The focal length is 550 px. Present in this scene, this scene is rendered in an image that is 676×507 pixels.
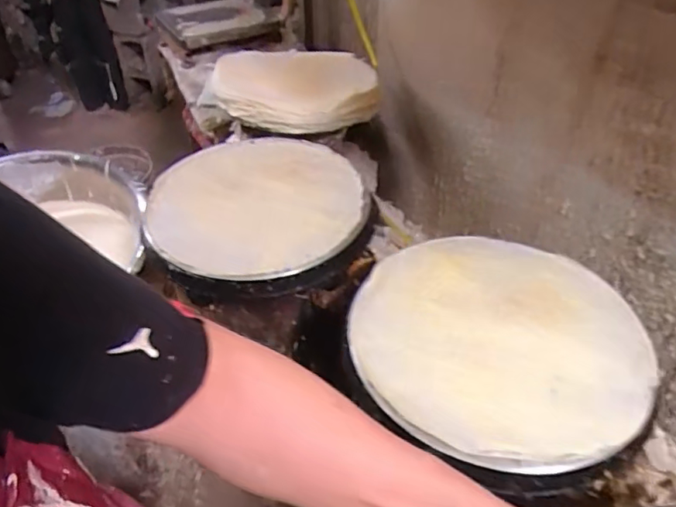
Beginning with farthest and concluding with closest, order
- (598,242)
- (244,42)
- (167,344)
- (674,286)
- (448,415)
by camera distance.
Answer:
(244,42), (598,242), (674,286), (448,415), (167,344)

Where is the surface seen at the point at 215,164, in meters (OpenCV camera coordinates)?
(-0.234, -0.170, 1.043)

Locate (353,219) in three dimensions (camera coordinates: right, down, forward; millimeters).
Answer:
(26, -58, 928)

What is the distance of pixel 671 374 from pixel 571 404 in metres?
0.440

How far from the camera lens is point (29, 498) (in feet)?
0.821

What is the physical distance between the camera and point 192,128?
6.717ft

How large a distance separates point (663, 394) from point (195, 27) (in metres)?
1.608

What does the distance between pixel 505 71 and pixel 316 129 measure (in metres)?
0.420

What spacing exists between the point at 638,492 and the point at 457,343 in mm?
269

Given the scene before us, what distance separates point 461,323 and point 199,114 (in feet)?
3.446

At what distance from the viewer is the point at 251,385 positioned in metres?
0.363

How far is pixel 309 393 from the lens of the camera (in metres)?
0.367

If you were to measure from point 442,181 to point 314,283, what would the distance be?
0.699 meters

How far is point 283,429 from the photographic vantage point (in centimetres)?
35.0

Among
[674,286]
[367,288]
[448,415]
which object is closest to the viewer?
[448,415]

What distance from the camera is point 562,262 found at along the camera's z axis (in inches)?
33.68

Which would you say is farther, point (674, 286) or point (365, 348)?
point (674, 286)

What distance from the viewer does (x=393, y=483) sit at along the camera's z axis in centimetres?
32.8

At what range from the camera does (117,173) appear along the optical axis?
4.452ft

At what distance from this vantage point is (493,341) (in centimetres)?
74.2

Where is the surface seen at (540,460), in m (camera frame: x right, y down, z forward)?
(0.223, 0.228, 0.611)

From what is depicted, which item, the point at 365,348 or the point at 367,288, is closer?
the point at 365,348

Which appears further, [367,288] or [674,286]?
[674,286]
